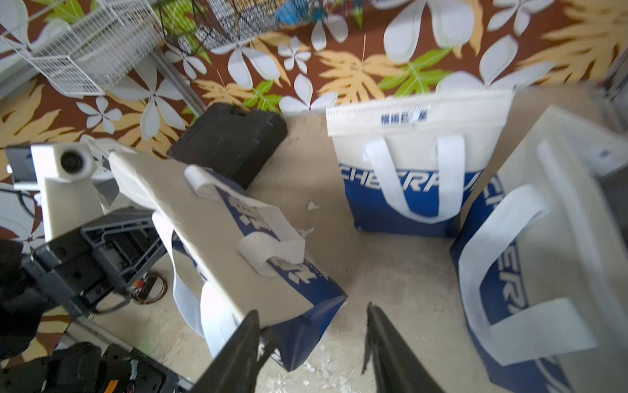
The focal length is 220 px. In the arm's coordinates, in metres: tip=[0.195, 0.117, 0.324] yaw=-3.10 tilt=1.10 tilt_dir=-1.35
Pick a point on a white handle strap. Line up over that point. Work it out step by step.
White handle strap: pixel (450, 145)
Spot straight below the gripper: (382, 348)
Gap right in the image ≈ 0.120 m
Gap up in the image ≈ 0.168 m
Image right, in the arm's axes = (cos(yaw), sin(yaw)) = (cos(-3.10), sin(-3.10)) = (-0.999, -0.042)
Image up, in the arm's axes = (-sin(yaw), cos(yaw)) = (0.042, -0.999)
Move = gap right × image right + gap up × image up = 0.120 × (-0.999, -0.042) + 0.168 × (0.042, -0.999) = (-0.113, -0.173) m
Goal = tip + move = (0.195, 0.117) + (-0.113, -0.173) = (0.082, -0.056) m
Length of the move = √((-0.113)² + (-0.173)²) = 0.207 m
Lined up to begin with (within 0.02 m)? 0.207 ≥ 0.02, so no
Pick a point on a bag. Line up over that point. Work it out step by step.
Bag: pixel (415, 146)
Spot straight below the gripper: (382, 348)
Gap right in the image ≈ 0.090 m
Gap up in the image ≈ 0.188 m
Image right, in the arm's axes = (cos(yaw), sin(yaw)) = (cos(-3.10), sin(-3.10)) = (-0.999, -0.042)
Image up, in the arm's axes = (-sin(yaw), cos(yaw)) = (0.042, -0.999)
Move = gap right × image right + gap up × image up = 0.090 × (-0.999, -0.042) + 0.188 × (0.042, -0.999) = (-0.082, -0.192) m
Goal = tip + move = (0.195, 0.117) + (-0.082, -0.192) = (0.113, -0.075) m
Length of the move = √((-0.082)² + (-0.192)²) = 0.209 m
Lined up to begin with (within 0.02 m)? 0.209 ≥ 0.02, so no
